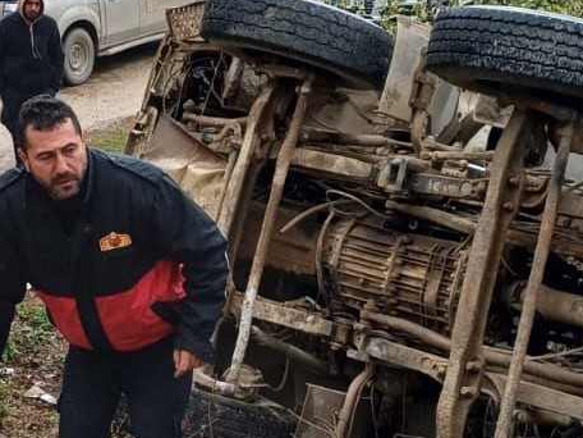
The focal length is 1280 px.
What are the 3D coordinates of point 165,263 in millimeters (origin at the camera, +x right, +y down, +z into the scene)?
(-413, 144, 4184)

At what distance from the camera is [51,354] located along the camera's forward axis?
774cm

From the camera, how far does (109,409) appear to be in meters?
4.42

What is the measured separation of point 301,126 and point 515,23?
1.42m

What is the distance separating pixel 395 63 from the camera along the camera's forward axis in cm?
641

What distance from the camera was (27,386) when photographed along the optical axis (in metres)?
7.20

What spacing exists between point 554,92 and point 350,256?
1.34 m

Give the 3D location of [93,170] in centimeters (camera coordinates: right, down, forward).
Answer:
(-63, -15, 407)

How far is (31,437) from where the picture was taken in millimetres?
6304

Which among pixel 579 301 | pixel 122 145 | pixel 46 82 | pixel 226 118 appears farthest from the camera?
pixel 122 145

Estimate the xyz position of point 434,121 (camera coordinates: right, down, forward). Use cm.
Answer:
(74, -51, 675)

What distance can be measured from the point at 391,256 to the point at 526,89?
108 centimetres

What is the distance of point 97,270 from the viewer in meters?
4.08

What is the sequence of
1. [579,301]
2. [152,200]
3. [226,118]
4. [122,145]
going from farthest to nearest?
1. [122,145]
2. [226,118]
3. [579,301]
4. [152,200]

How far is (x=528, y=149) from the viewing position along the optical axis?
6.01 m

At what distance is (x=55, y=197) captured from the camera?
402cm

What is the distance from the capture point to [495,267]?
5.74 m

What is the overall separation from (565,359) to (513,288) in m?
0.40

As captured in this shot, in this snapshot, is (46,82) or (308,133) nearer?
(308,133)

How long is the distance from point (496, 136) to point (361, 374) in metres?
1.53

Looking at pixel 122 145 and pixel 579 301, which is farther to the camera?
pixel 122 145

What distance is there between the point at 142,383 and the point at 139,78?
36.0ft

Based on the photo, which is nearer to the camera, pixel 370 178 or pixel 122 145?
pixel 370 178
